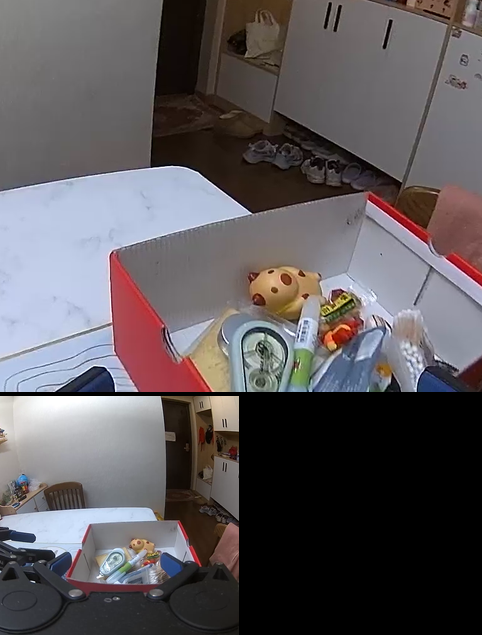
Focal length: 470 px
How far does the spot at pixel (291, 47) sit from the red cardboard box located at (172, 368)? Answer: A straight line from the red cardboard box located at (172, 368) to the spot at pixel (291, 47) would be 2532 millimetres long.
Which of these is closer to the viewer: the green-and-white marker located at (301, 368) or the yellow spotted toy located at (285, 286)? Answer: The nearer to the camera, of the green-and-white marker located at (301, 368) and the yellow spotted toy located at (285, 286), is the green-and-white marker.
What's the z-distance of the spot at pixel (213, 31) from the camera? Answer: In camera coordinates, the spot at pixel (213, 31) has a depth of 3110 millimetres.
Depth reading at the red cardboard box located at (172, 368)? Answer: The red cardboard box located at (172, 368) is at a depth of 274 millimetres.
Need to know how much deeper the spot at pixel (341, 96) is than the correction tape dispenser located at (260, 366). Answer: Measured from the camera, the spot at pixel (341, 96) sits behind the correction tape dispenser located at (260, 366) by 2045 millimetres.
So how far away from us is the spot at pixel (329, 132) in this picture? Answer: Seen from the camera, the spot at pixel (329, 132) lies at a depth of 2507 millimetres.
